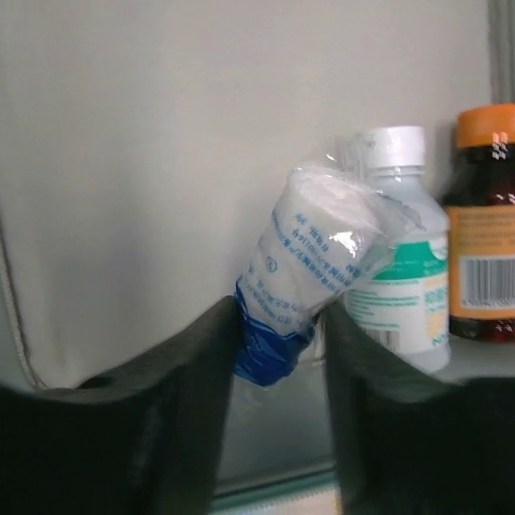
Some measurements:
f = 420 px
1. Should the end effector go left or right so it's aligned with the orange cap?
right
2. Give me the depth of the bagged blue-and-white roll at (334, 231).
0.12 m
3. How should I move, left or right, to get my gripper in line with the bagged blue-and-white roll?
right
